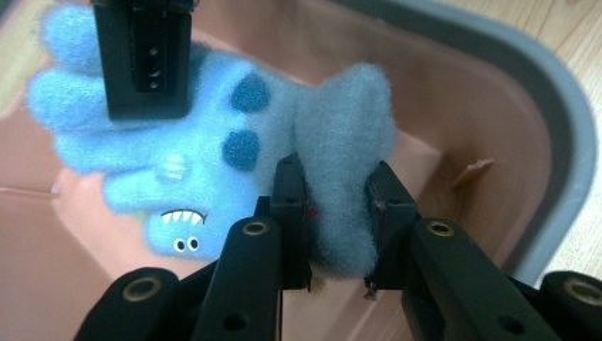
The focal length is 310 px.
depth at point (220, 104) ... 4.7 in
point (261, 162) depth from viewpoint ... 3.7 in
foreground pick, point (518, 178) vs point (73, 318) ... Point (518, 178)
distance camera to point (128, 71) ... 3.7 in
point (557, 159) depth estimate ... 3.1 in
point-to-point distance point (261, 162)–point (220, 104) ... 1.5 in
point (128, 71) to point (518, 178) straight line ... 5.0 in
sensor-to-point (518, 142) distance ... 3.8 in
